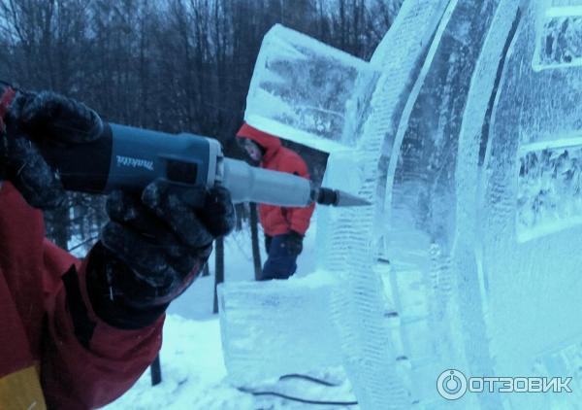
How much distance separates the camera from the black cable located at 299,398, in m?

4.01

